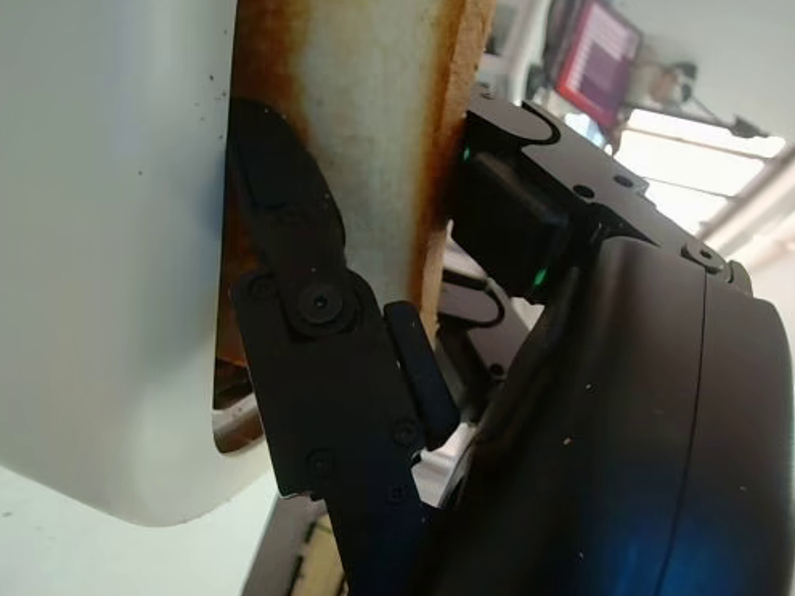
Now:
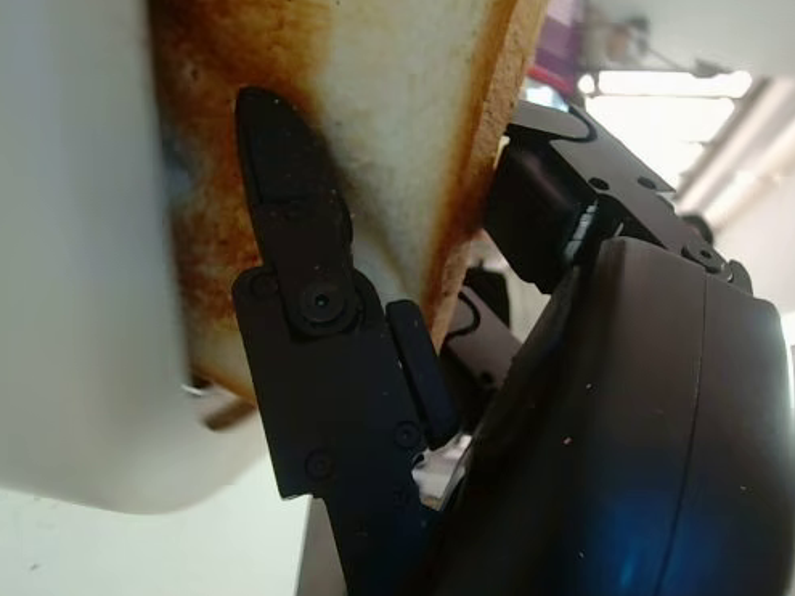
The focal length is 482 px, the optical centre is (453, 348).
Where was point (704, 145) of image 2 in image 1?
[728, 199]
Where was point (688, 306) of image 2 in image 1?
on the gripper
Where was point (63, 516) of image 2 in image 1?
hidden
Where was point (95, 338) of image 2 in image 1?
[135, 359]
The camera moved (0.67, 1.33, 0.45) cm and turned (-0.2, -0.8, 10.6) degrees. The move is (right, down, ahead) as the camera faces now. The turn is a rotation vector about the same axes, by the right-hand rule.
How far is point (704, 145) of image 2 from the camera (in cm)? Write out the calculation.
In image 1: (728, 199)
Lens distortion: small
With the camera's turn undone = (728, 199) rotated by (0.2, 0.8, -10.6) degrees = (705, 147)
Shift in y = 147 − 145 = 2 px, too small to triangulate
Depth ≈ 323.4 cm
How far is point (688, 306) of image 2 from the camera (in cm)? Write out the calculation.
In image 1: it moves with the camera, so can't triangulate
Depth ≈ 7.1 cm
